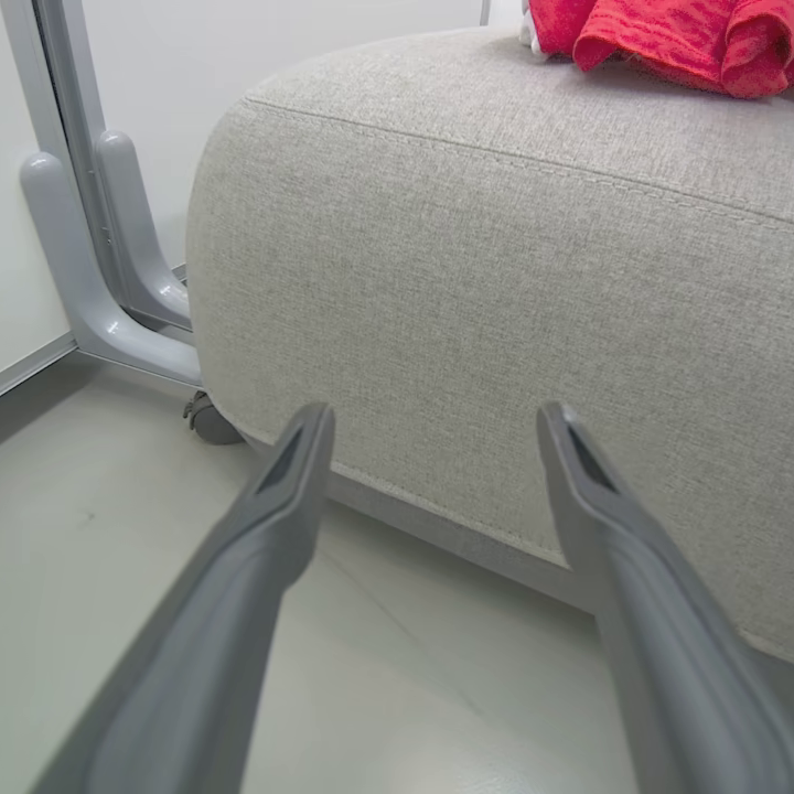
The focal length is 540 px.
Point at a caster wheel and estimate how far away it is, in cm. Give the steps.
Location: (201, 420)
Endpoints: (190, 401), (226, 444)
Span in the image = √((226 − 190)² + (444 − 401)²) = 56 px
Real span ≈ 5.4 cm
Depth = focal length × real span / span in the image = 540 × 5.4 / 56 = 52.1 cm
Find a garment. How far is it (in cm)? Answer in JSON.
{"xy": [740, 47], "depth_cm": 24.6}
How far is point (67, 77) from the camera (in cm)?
44.0
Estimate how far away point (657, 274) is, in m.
0.226
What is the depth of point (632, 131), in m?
0.243
